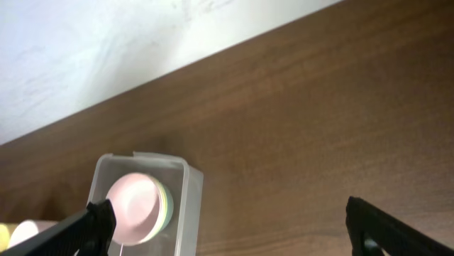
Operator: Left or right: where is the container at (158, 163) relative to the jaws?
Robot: left
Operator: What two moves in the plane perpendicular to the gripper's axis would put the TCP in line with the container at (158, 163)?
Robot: 131 mm left / 180 mm down
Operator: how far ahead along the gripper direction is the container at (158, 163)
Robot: 305 mm
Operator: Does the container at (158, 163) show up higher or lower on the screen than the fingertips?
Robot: higher
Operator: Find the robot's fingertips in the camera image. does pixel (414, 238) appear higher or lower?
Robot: lower
